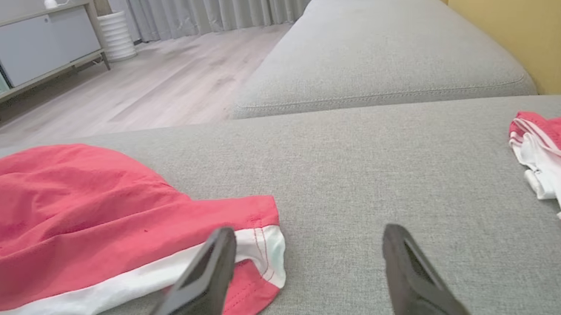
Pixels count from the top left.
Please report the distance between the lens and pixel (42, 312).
23.7 centimeters.

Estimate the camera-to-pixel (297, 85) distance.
68.9 centimeters.

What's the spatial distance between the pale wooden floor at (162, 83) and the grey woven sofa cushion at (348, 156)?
221.6 centimeters.

